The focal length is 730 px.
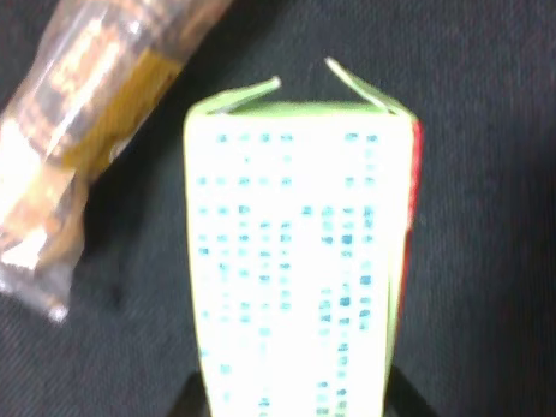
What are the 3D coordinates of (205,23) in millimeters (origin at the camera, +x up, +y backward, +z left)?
(52, -210, 20)

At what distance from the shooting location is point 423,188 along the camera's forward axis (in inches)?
9.07

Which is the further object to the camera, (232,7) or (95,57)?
(232,7)

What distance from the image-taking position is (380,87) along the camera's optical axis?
22.8 cm

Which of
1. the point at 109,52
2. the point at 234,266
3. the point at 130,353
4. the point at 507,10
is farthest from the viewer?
the point at 130,353

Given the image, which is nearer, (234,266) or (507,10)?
(234,266)

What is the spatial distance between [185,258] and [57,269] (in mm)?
40

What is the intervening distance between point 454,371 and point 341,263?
0.16 m

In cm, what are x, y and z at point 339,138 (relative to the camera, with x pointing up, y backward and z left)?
(0.8, -8.7, -0.7)

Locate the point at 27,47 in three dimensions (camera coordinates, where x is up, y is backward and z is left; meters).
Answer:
(0.051, -0.235, 0.080)

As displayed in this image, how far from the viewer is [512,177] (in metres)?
0.23

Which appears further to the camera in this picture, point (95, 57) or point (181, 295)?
point (181, 295)

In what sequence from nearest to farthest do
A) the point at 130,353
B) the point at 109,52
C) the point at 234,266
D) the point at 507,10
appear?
the point at 234,266 → the point at 109,52 → the point at 507,10 → the point at 130,353

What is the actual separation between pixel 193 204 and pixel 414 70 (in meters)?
0.15

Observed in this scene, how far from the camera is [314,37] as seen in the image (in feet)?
0.75

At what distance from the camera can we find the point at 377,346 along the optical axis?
95 mm

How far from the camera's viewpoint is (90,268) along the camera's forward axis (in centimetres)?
24.2

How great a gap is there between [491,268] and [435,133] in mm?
46

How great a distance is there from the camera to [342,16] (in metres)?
0.23

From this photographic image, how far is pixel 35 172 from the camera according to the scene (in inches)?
8.17

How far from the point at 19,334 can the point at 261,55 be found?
0.12m

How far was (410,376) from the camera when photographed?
23.7cm

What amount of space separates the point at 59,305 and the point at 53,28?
0.08 m
